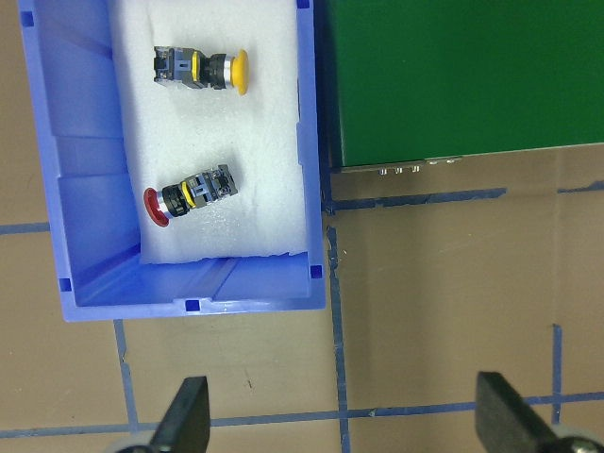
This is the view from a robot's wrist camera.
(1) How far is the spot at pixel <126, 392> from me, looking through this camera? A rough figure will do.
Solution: 49 centimeters.
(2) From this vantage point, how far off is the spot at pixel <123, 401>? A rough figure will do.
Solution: 49 centimeters.
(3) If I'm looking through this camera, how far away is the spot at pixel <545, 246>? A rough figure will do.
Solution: 46 centimeters.
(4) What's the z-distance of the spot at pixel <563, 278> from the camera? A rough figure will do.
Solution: 46 centimeters.
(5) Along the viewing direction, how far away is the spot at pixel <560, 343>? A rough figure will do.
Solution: 48 centimeters.
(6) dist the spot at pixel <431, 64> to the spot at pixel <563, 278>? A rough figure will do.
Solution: 28 centimeters.
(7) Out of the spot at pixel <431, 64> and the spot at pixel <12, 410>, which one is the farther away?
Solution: The spot at pixel <12, 410>.
